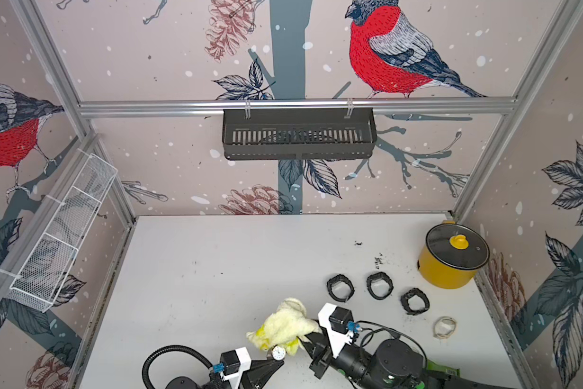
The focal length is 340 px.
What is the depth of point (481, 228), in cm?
113.0
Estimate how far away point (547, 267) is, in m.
0.825
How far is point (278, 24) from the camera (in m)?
0.831
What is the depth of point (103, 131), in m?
1.020
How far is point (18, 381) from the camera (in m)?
0.773
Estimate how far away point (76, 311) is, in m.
0.970
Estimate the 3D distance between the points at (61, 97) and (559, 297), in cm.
132.2
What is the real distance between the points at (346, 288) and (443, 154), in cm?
52.3
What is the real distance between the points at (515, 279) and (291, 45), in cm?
87.5
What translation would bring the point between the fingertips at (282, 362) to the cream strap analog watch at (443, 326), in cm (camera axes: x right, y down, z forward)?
45.4, -0.6, 27.4
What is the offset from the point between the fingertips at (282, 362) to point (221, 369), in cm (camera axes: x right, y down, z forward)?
-10.5, -2.1, -9.7
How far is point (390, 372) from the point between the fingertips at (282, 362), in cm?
24.9
